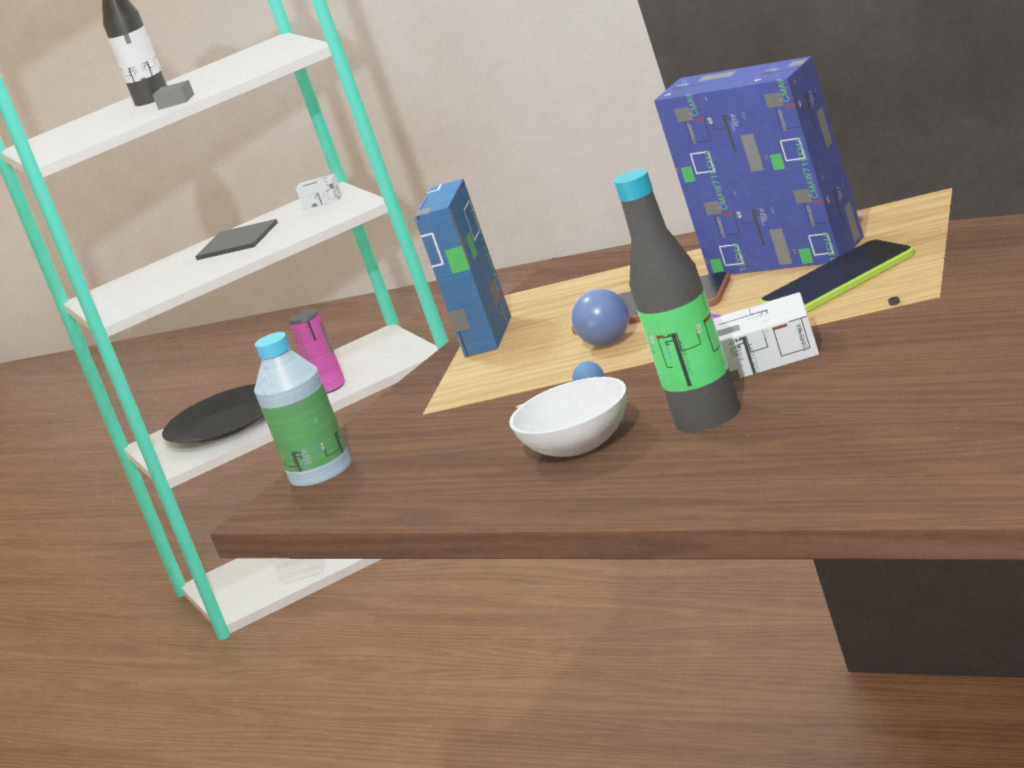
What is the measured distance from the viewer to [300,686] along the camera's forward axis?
12.205ft

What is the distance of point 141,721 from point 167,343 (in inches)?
75.72

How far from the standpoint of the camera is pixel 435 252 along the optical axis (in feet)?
8.15

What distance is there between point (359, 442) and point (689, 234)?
2.78m

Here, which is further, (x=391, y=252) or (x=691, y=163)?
(x=391, y=252)

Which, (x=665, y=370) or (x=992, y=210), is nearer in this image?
(x=665, y=370)

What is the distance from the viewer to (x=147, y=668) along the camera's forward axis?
3965 mm

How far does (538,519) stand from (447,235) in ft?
1.56

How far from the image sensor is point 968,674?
10.223 feet

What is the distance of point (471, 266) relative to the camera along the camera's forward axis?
2.49 metres

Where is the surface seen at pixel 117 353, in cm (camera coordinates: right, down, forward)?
(-90.4, -7.0, 565.5)

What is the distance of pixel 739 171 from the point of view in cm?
243.3

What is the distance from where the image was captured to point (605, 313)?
2389 millimetres

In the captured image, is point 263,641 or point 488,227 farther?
point 488,227

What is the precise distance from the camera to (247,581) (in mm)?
4123

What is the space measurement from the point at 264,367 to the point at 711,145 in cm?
49.7

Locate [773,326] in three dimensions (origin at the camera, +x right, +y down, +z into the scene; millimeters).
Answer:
(234, -52, 2213)
